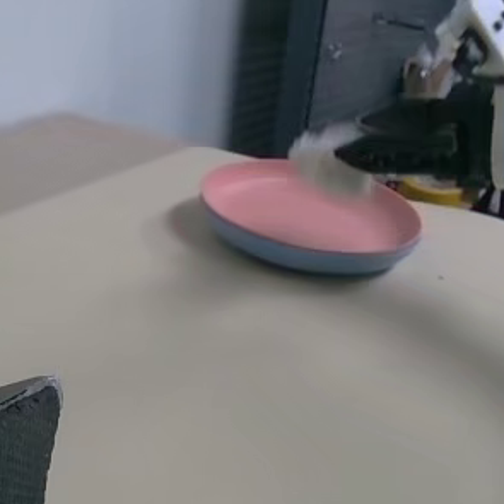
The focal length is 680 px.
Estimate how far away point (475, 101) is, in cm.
39.5
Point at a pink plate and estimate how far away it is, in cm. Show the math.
Location: (344, 231)
Opposite edges: (206, 183), (417, 237)
Span in the image = sqrt((417 - 206)**2 + (237 - 183)**2) = 218 px
True span ~ 18.8 cm
Depth = focal length * true span / span in the image = 680 * 18.8 / 218 = 58.6 cm
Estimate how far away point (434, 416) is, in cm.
36.7
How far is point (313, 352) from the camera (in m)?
0.410
